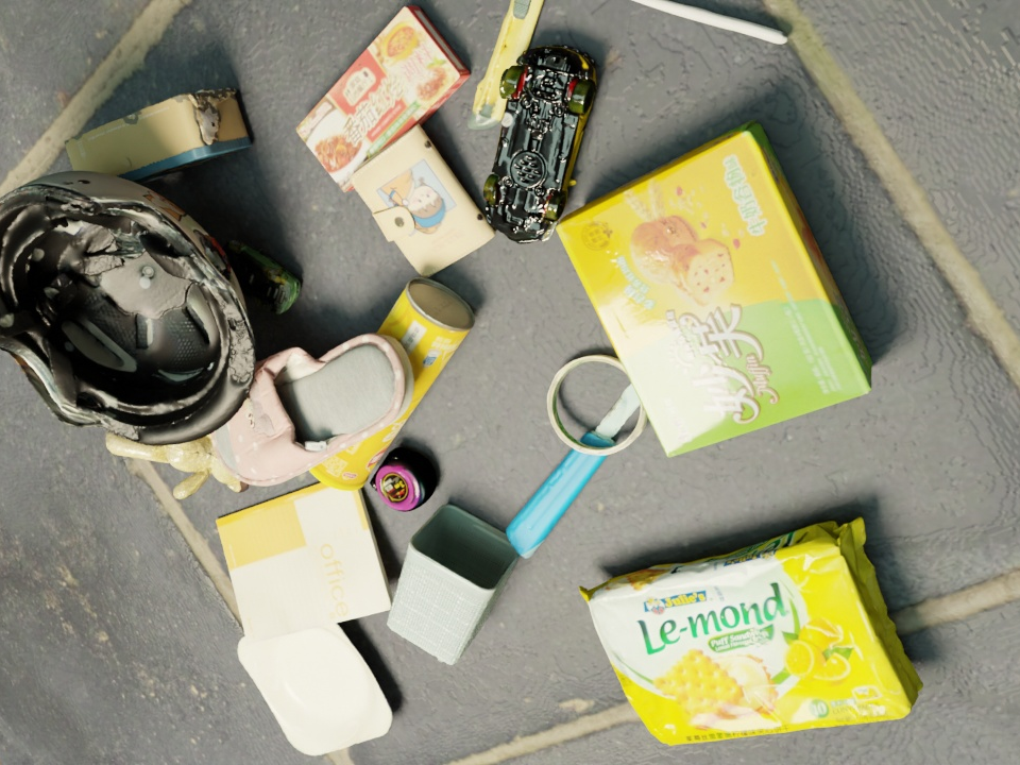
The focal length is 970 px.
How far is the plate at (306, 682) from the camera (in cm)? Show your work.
Opposite edges: (239, 642), (387, 732)
True span across the line of sight ≈ 19.3 cm
Span in pixels = √((387 - 239)² + (732 - 642)²) = 173 px
Distance from the camera = focal length · true span / span in pixels = 970 · 19.3 / 173 = 108.2 cm
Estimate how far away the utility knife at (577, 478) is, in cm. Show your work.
Opposite edges: (636, 394), (514, 547)
True span across the line of sight ≈ 17.3 cm
Span in pixels = √((636 - 514)² + (547 - 394)²) = 196 px
Distance from the camera = focal length · true span / span in pixels = 970 · 17.3 / 196 = 85.6 cm
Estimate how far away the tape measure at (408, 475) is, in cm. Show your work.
Opposite edges: (423, 453), (386, 505)
True span across the line of sight ≈ 6.2 cm
Span in pixels = √((423 - 386)² + (505 - 453)²) = 64 px
Distance from the camera = focal length · true span / span in pixels = 970 · 6.2 / 64 = 94.0 cm
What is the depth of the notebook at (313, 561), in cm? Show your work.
Opposite edges: (229, 578), (376, 541)
True span across the line of sight ≈ 16.0 cm
Span in pixels = √((376 - 229)² + (578 - 541)²) = 152 px
Distance from the camera = focal length · true span / span in pixels = 970 · 16.0 / 152 = 102.1 cm
